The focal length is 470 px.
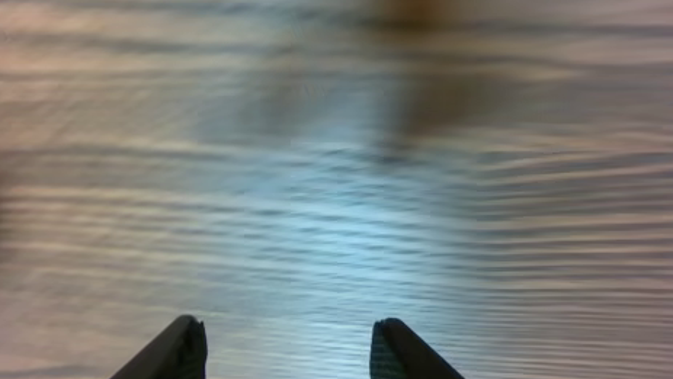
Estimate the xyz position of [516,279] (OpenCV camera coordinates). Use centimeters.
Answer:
(4.8, 2.4, 13.5)

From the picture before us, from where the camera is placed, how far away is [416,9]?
0.328ft

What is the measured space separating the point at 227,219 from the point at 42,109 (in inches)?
2.27

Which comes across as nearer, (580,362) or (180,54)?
(180,54)

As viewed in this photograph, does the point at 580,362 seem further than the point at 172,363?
Yes

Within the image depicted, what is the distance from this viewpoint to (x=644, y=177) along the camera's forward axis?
0.117 metres

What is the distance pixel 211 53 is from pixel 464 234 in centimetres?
7.9

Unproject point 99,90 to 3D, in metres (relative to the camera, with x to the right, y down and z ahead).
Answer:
(-0.060, -0.025, 0.113)

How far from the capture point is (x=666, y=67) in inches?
4.09

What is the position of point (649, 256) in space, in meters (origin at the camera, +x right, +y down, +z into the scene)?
(0.079, 0.017, 0.128)

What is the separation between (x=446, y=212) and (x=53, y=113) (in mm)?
107

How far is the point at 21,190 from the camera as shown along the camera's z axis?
0.131 meters

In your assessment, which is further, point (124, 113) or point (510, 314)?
point (510, 314)

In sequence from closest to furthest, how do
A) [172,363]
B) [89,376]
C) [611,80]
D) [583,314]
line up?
1. [172,363]
2. [611,80]
3. [583,314]
4. [89,376]

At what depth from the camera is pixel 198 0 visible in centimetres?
10.1

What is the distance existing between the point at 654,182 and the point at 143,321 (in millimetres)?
151

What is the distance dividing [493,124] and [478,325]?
64mm

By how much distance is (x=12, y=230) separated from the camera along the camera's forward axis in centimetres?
13.9

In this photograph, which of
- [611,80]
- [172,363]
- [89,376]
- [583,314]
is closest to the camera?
[172,363]

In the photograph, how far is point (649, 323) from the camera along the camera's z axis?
13.9 centimetres

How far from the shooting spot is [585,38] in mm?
102

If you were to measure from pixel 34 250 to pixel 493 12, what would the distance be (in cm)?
14.8

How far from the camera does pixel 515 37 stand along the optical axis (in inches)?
4.01
